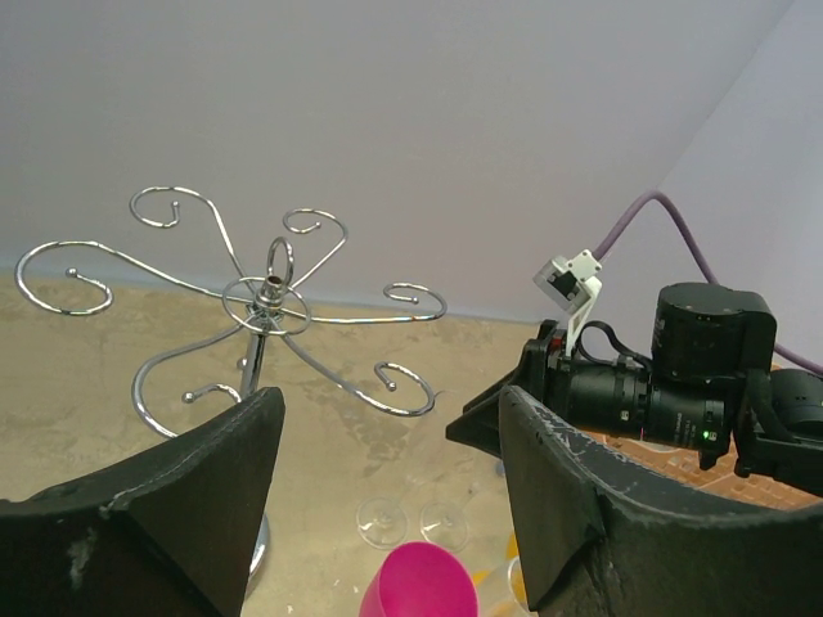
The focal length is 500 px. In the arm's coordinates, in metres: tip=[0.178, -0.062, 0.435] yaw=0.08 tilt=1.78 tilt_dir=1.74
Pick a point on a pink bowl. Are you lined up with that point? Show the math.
Pink bowl: pixel (421, 581)
Going straight down, the gripper lands: below the picture
Gap right in the picture ≈ 0.135 m
Gap up in the picture ≈ 0.111 m
Picture right, in the arm's axes = (cos(yaw), sin(yaw)) = (cos(0.08), sin(0.08)) = (0.997, 0.080)
Picture up, in the arm's axes = (-sin(yaw), cos(yaw)) = (-0.080, 0.997)
Move = gap right * picture right + gap up * picture up = 0.135 * (0.997, 0.080) + 0.111 * (-0.080, 0.997) = (0.126, 0.121) m
New position = tip + move = (0.178, -0.062) + (0.126, 0.121) = (0.304, 0.059) m
Length of the move = sqrt(0.126^2 + 0.121^2) = 0.175 m
Lined up (within 0.02 m)? 0.175 >= 0.02, so no
